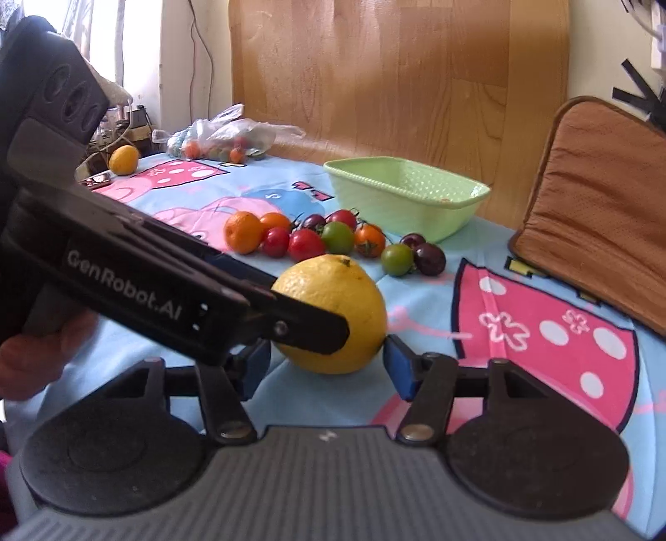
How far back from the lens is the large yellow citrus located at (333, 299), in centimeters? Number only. 14
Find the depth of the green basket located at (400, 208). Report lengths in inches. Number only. 12
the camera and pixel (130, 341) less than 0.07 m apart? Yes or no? No.
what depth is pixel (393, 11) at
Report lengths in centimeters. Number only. 37
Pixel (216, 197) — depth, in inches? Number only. 16
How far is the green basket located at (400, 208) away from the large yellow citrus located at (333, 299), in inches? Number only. 7
